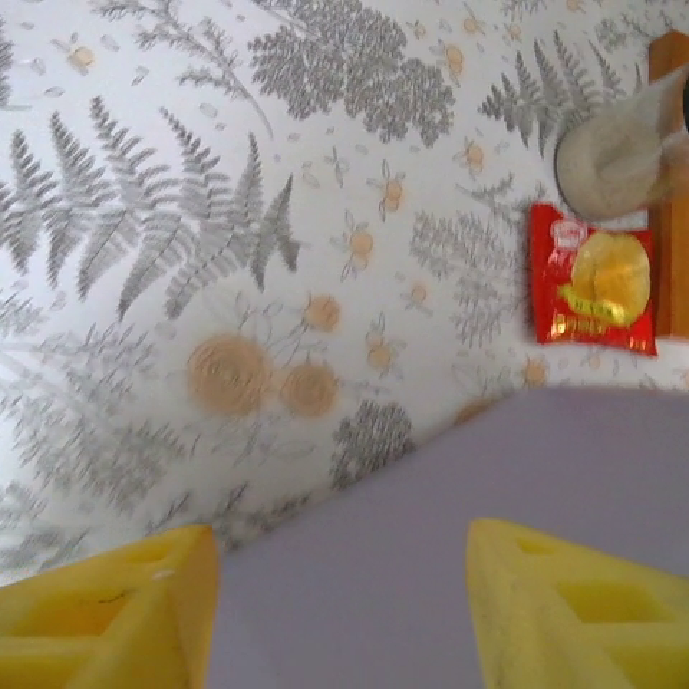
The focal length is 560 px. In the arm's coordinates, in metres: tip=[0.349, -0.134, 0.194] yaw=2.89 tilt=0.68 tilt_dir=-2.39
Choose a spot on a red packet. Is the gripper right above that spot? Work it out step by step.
Red packet: pixel (590, 273)
Going straight down, the gripper lands at: (186, 460)
Error right in the image ≈ 0.234 m
Error up in the image ≈ 0.101 m
Image right, in the arm's axes = (cos(yaw), sin(yaw)) = (cos(2.89), sin(2.89)) = (-0.969, 0.249)
Image up, in the arm's axes = (-sin(yaw), cos(yaw)) = (-0.249, -0.969)
Move = error right × image right + error up × image up = 0.234 × (-0.969, 0.249) + 0.101 × (-0.249, -0.969) = (-0.252, -0.040) m
Target = tip + move = (0.349, -0.134) + (-0.252, -0.040) = (0.097, -0.174) m
Distance to move = √((-0.252)² + (-0.040)²) = 0.255 m
Lined up (within 0.02 m)? 0.255 ≥ 0.02, so no
